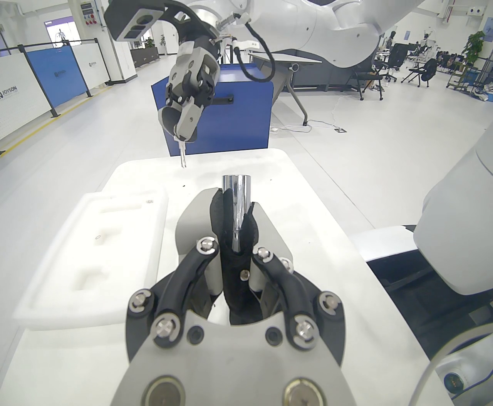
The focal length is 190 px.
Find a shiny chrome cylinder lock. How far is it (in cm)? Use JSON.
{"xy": [235, 186], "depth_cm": 11.9}
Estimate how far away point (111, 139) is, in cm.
229.3
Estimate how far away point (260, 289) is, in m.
0.09
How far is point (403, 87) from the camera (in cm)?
426.3
